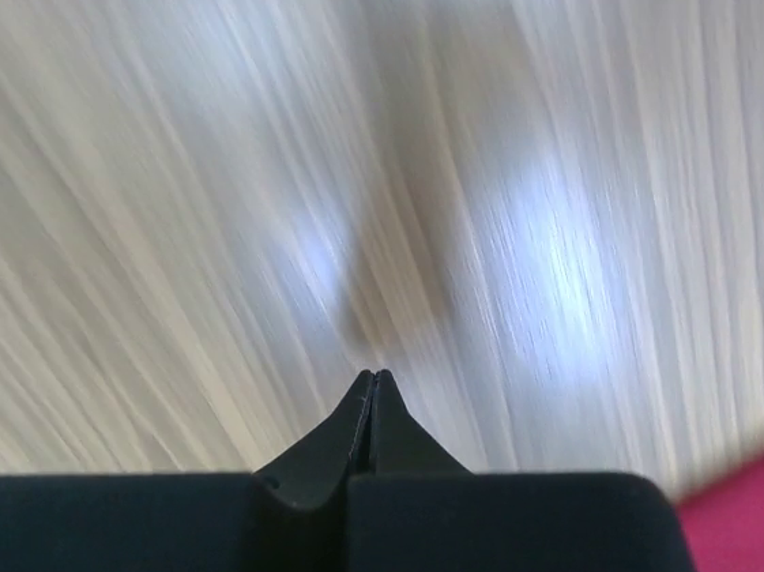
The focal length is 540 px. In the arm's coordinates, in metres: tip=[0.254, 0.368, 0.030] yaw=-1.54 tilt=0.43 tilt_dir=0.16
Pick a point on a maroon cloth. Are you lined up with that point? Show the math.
Maroon cloth: at (756, 527)
Spot straight below the gripper: (379, 351)
Error right in the picture ≈ 0.132 m
Error up in the picture ≈ -0.069 m
Picture right, in the arm's axes = (cos(yaw), sin(yaw)) = (cos(-1.54), sin(-1.54)) = (0.031, -1.000)
Picture up, in the arm's axes = (-sin(yaw), cos(yaw)) = (1.000, 0.031)
Move = error right * picture right + error up * picture up = 0.132 * (0.031, -1.000) + (-0.069) * (1.000, 0.031) = (-0.065, -0.134) m
Target = tip + move = (0.254, 0.368) + (-0.065, -0.134) = (0.189, 0.234) m
Length of the move = sqrt((-0.065)^2 + (-0.134)^2) = 0.149 m
Lined up (within 0.02 m)? 0.149 >= 0.02, so no
